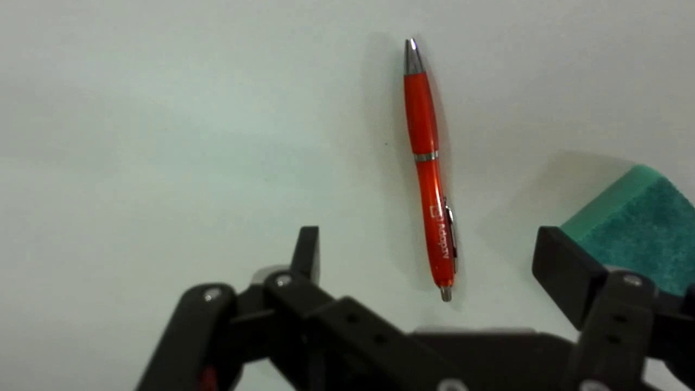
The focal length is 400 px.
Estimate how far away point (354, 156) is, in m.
0.21
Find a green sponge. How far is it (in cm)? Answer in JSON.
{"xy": [633, 227], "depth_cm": 19.2}
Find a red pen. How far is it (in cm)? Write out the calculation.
Position in the image: (437, 215)
Endpoints: (409, 39), (450, 299)
Apparent size = √((450 − 409)² + (299 − 39)²) = 263 px
Actual size ≈ 14.1 cm
Depth = focal length × actual size / apparent size = 400 × 14.1 / 263 = 21.4 cm
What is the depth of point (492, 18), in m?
0.18
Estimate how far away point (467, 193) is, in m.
0.21
